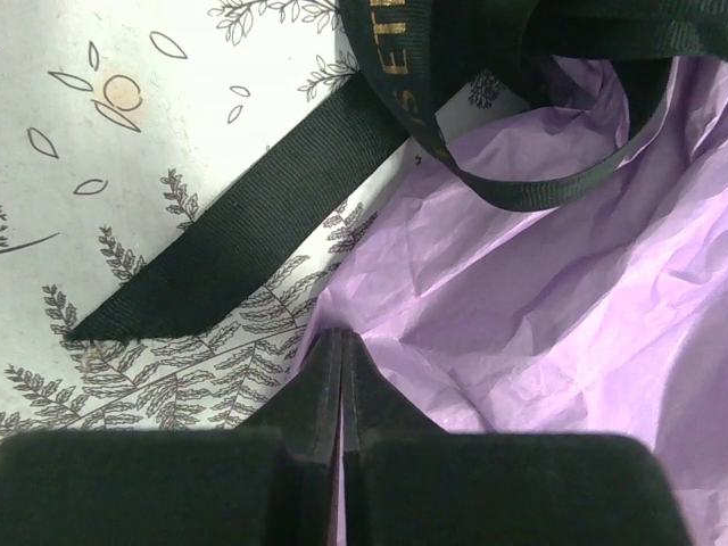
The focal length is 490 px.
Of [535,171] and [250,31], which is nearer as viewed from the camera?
[250,31]

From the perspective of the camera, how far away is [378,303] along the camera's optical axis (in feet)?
0.468

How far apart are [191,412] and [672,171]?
0.152 metres

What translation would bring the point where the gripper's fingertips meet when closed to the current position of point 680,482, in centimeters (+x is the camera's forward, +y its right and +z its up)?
(0.7, 10.7, -4.7)

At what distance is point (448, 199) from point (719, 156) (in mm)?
72

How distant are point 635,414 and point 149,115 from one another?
16.5 cm

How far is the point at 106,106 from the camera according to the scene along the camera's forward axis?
0.102 m

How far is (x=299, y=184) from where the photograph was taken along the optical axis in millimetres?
130

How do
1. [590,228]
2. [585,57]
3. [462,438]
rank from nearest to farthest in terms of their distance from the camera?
[462,438] → [585,57] → [590,228]

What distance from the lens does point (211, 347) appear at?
13.2 cm

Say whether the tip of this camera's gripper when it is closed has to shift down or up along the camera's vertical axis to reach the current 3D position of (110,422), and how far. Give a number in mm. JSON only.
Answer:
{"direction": "down", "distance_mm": 19}

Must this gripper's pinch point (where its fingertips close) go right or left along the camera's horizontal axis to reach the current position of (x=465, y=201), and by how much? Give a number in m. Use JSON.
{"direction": "right", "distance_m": 0.035}

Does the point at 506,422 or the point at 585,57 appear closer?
the point at 585,57

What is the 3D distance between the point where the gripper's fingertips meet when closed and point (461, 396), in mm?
40

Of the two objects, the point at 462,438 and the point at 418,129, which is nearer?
the point at 462,438

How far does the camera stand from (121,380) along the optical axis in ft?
0.400

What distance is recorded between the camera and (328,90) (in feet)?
0.413

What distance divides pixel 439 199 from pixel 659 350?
86 millimetres

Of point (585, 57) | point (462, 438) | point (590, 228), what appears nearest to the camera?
point (462, 438)

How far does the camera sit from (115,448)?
32mm

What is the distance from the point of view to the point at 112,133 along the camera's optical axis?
104 mm

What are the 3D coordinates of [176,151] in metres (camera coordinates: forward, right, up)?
(0.112, -0.043, 0.028)

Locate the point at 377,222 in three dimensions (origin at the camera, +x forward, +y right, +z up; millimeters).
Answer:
(141, 4, 15)

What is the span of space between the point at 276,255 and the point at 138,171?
41 mm

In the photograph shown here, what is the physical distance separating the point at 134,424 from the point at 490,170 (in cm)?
11.7

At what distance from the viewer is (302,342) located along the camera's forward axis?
0.472 feet

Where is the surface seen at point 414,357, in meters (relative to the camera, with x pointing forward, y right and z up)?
(0.149, 0.015, -0.026)
